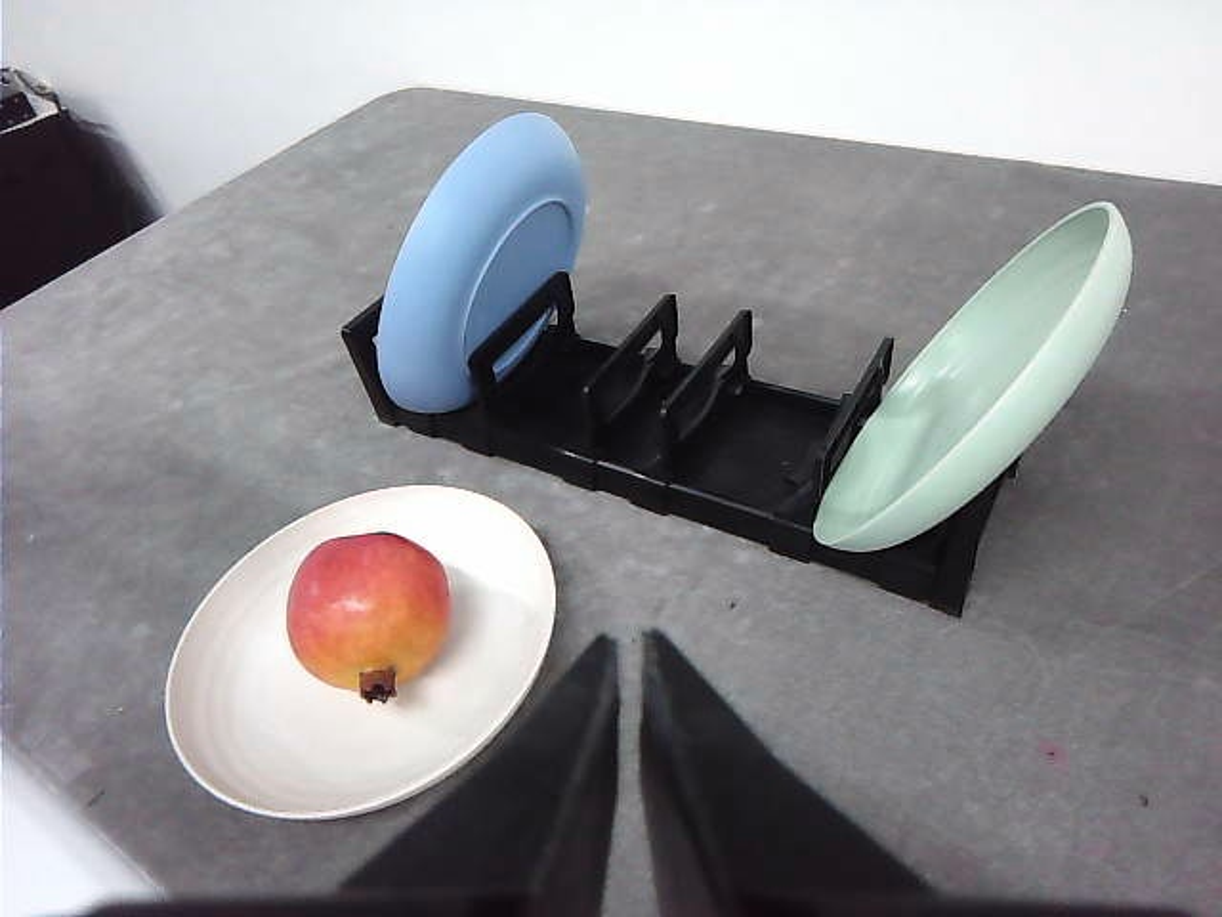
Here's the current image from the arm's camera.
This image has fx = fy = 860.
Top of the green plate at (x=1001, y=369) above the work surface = 17.4 centimeters
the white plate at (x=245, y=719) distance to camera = 43.3 centimeters
